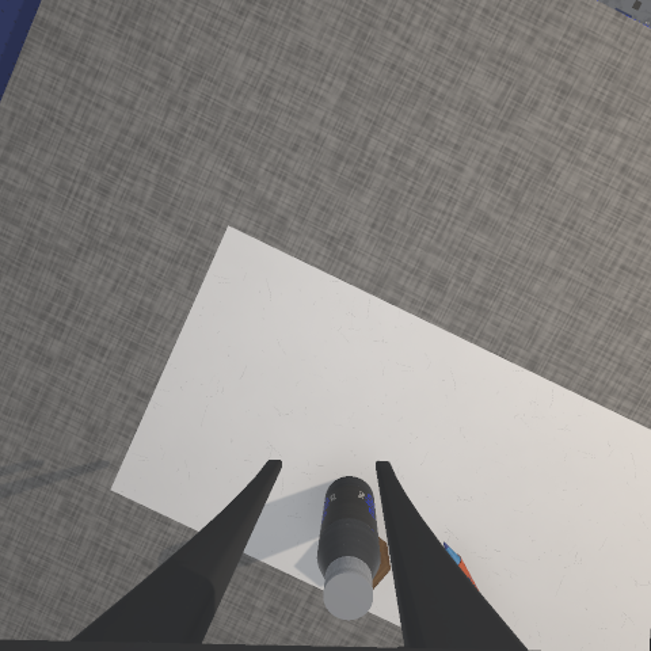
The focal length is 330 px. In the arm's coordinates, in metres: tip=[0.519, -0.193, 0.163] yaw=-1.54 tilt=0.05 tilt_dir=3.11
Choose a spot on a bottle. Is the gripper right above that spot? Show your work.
Bottle: pixel (349, 548)
Spot straight below the gripper: (340, 388)
Error right in the picture ≈ 0.009 m
Error up in the picture ≈ -0.085 m
Picture right, in the arm's axes = (cos(yaw), sin(yaw)) = (cos(-1.54), sin(-1.54)) = (0.031, -1.000)
Picture up, in the arm's axes = (-sin(yaw), cos(yaw)) = (1.000, 0.031)
Move = error right · picture right + error up · picture up = 0.009 · (0.031, -1.000) + (-0.085) · (1.000, 0.031) = (-0.085, -0.012) m
Goal = tip + move = (0.519, -0.193) + (-0.085, -0.012) = (0.434, -0.205) m
Distance to move = √((-0.085)² + (-0.012)²) = 0.086 m
Lined up (within 0.02 m)? 0.086 ≥ 0.02, so no
